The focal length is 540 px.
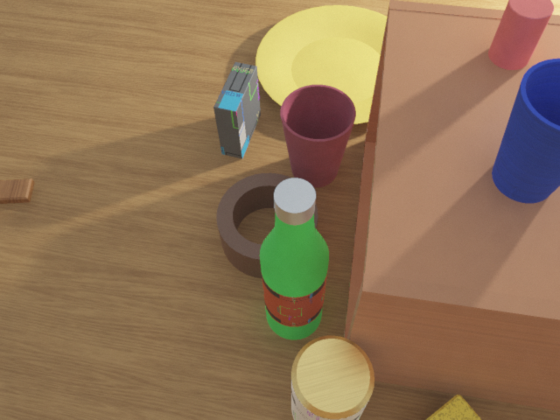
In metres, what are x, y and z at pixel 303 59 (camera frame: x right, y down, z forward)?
(0.034, -0.218, 0.782)

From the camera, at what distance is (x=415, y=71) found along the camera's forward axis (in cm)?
47.4

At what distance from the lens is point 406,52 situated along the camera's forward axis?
19.17 inches

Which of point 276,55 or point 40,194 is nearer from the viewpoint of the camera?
point 40,194

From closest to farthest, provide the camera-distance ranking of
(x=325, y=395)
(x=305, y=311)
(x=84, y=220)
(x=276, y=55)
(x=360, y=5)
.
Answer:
(x=325, y=395) < (x=305, y=311) < (x=84, y=220) < (x=276, y=55) < (x=360, y=5)

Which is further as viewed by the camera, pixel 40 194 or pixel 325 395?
pixel 40 194

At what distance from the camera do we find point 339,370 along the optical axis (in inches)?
16.89

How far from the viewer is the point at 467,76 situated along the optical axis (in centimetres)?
46.9

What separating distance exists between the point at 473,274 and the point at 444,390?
0.691ft

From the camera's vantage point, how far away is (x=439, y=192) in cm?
40.7

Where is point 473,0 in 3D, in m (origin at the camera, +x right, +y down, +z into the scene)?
(0.304, -0.329, 0.849)

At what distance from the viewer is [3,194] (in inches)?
25.87

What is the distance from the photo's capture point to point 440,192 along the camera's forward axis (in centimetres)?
40.7

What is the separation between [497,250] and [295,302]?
179 mm

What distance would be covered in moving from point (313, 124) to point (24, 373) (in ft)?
1.379

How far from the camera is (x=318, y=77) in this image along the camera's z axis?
2.499 ft

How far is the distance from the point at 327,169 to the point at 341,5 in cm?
32.1

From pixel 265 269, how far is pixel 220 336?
152mm

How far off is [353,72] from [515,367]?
1.531 feet

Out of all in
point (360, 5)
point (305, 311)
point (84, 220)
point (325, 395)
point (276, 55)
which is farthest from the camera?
point (360, 5)

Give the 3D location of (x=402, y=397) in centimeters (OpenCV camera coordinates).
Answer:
(12.2, 18.6, 53.5)

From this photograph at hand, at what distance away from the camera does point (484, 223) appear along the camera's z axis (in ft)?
1.286
